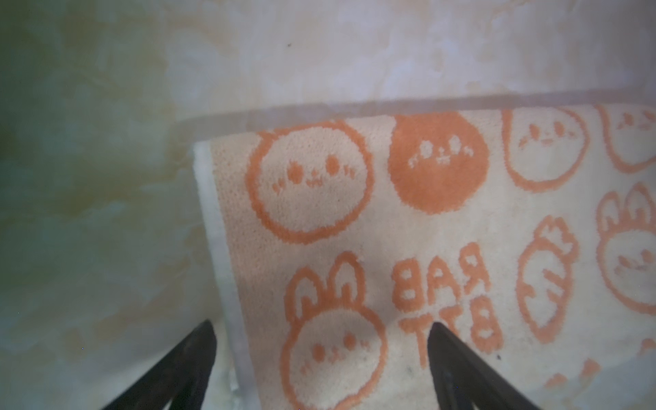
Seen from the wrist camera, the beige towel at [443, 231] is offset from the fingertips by 6.3 centimetres to the right.
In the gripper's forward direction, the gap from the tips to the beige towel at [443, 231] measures 3.5 centimetres.
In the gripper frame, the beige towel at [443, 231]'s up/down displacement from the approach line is 2.5 centimetres up.
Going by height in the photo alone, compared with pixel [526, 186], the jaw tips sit lower.
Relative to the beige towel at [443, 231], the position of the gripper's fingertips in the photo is lower.
